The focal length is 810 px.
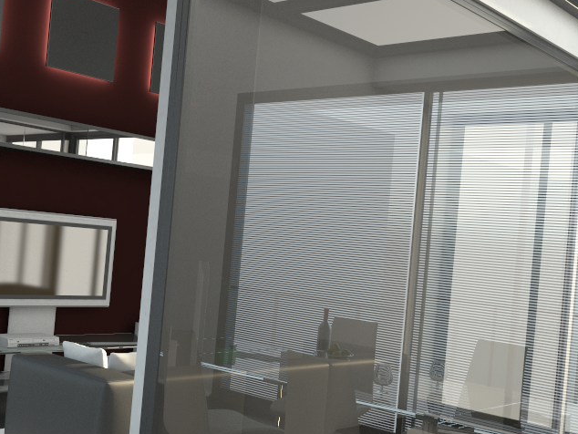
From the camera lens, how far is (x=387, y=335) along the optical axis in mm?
1984

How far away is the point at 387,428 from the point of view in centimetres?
196

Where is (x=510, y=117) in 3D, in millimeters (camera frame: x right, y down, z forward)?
(499, -224, 1808)

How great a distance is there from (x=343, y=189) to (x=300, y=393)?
22.0 inches

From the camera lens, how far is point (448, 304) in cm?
187

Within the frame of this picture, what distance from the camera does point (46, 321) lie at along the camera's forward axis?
708 cm

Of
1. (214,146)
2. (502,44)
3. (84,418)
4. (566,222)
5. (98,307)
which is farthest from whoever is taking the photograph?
(98,307)

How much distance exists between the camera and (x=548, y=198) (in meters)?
1.73

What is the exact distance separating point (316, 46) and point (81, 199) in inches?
218

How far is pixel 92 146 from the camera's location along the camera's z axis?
23.3 feet

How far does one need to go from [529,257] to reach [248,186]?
35.5 inches

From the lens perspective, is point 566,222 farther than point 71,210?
No

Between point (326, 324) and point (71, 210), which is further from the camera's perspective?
point (71, 210)

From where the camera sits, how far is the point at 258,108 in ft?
7.73

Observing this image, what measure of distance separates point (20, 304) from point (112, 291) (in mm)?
1063

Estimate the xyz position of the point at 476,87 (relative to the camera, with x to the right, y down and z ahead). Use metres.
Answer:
(0.44, -0.30, 1.87)

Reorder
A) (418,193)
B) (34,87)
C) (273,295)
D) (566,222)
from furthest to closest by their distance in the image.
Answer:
1. (34,87)
2. (273,295)
3. (418,193)
4. (566,222)

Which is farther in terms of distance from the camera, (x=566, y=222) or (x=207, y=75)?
(x=207, y=75)

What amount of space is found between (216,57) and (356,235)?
2.59 ft

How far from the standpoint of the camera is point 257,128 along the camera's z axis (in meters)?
2.35

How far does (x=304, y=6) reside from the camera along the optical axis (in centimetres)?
226

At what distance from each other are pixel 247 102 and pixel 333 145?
0.37 meters

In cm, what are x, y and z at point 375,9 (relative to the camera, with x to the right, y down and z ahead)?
(22, -53, 210)
